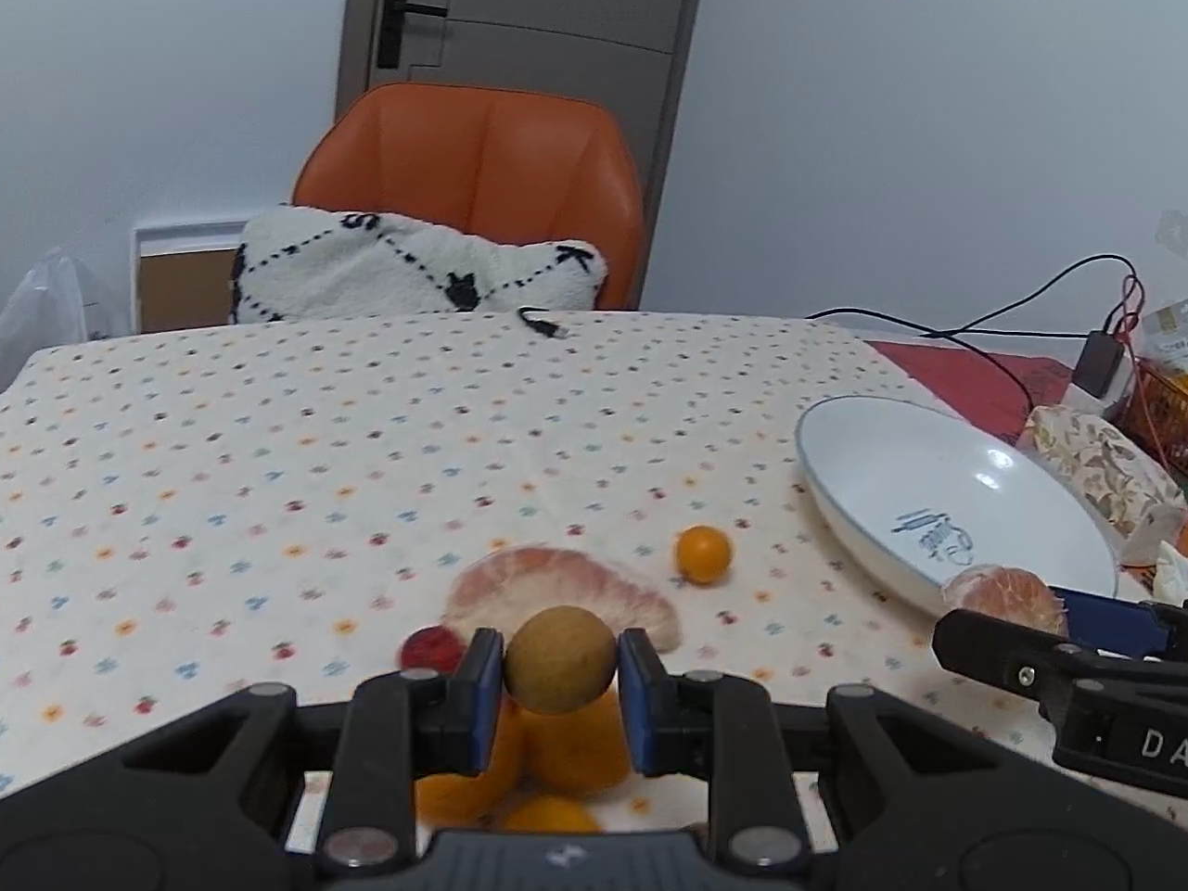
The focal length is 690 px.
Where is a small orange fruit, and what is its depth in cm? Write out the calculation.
Pixel: (702, 550)
Edge pixels: (695, 583), (709, 527)
Size in the image = √((709 - 695)² + (583 - 527)²) = 58 px
True size ≈ 2.5 cm
Distance = focal length × true size / size in the image = 690 × 2.5 / 58 = 29.7 cm
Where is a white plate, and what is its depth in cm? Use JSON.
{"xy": [924, 495], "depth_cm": 38.5}
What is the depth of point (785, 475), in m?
0.394
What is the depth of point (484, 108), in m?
0.898
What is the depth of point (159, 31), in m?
1.114
